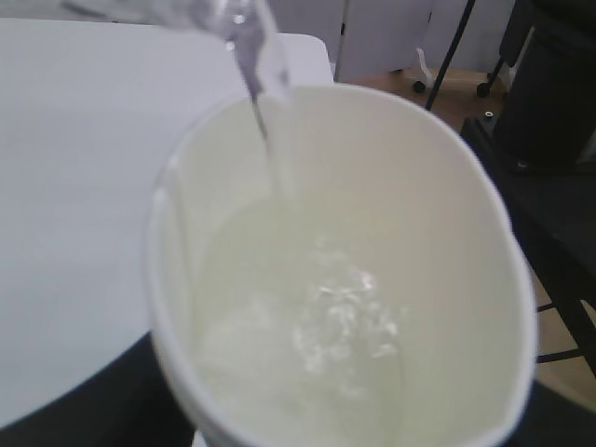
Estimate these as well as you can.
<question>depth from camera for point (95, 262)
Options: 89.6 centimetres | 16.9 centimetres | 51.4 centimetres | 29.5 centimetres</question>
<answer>29.5 centimetres</answer>
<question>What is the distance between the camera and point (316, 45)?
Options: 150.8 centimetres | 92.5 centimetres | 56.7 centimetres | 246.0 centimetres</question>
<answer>56.7 centimetres</answer>
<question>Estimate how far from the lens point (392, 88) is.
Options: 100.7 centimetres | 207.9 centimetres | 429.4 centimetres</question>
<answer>207.9 centimetres</answer>
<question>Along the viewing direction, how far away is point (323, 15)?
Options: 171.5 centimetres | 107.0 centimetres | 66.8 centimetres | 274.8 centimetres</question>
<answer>171.5 centimetres</answer>
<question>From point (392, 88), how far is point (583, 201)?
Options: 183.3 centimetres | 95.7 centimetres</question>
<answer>183.3 centimetres</answer>
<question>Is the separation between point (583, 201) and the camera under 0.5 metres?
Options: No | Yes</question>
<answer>Yes</answer>
